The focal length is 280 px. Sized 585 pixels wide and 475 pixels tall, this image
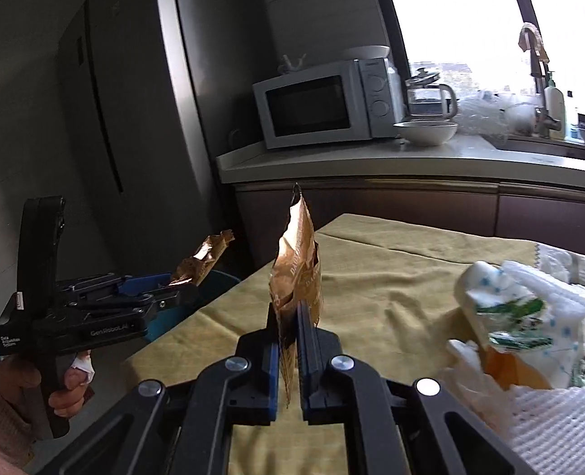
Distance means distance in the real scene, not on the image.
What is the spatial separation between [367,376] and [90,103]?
1299 millimetres

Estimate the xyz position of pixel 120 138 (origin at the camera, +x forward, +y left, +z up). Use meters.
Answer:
(0.824, 0.621, 0.364)

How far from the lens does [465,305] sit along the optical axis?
22.1 cm

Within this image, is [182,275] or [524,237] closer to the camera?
[182,275]

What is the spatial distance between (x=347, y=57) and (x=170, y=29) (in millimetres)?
547

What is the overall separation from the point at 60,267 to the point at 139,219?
24.73 inches

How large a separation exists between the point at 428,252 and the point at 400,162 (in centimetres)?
27.6

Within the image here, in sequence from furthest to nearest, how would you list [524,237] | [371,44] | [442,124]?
[371,44], [442,124], [524,237]

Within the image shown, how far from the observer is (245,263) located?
937 mm

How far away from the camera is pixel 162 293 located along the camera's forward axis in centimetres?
20.2

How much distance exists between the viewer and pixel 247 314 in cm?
31.6

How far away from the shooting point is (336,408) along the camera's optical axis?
0.063 metres

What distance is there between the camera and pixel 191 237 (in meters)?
0.867

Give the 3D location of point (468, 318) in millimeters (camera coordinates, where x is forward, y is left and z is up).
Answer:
(216, -167, -75)

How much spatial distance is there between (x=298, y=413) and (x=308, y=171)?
0.572m

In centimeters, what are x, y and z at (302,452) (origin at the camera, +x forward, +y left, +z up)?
(15.9, -0.9, -15.7)

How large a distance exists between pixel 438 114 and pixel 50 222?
3.628 ft

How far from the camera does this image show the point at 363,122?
725 mm

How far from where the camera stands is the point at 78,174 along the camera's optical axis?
1.111 metres

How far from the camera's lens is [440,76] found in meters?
0.801

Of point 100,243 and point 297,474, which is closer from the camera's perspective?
point 297,474

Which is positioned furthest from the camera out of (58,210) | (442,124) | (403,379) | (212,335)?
(442,124)
